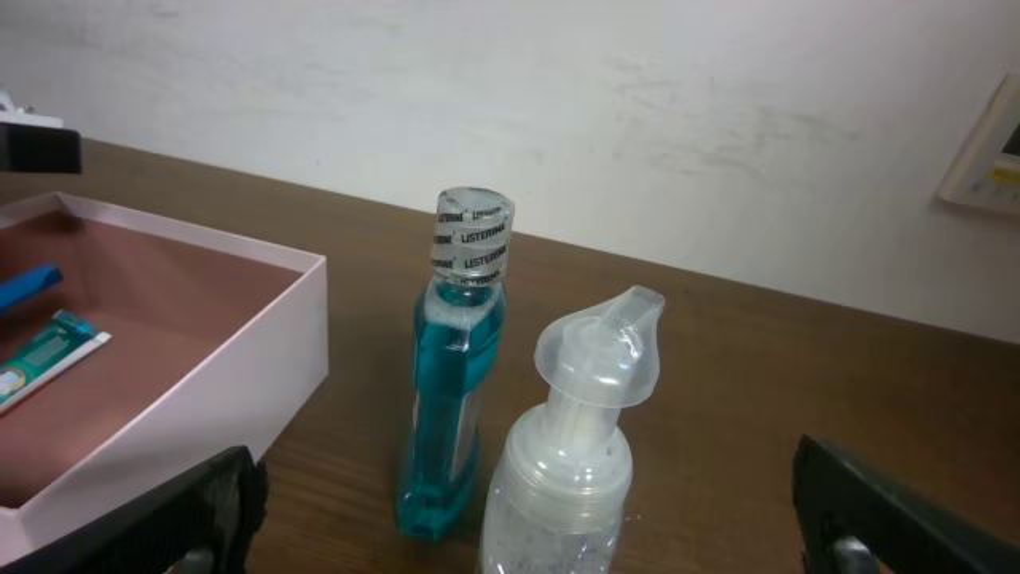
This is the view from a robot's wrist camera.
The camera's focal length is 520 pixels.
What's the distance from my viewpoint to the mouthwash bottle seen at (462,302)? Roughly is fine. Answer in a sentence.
From the lens, the mouthwash bottle seen at (462,302) is about 210 mm away.
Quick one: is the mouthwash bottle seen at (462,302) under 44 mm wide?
Yep
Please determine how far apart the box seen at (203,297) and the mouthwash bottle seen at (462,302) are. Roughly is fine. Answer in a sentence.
Between the box seen at (203,297) and the mouthwash bottle seen at (462,302), the distance is 234 mm.
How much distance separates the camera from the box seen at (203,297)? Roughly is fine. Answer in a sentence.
The box seen at (203,297) sits 349 mm from the camera.
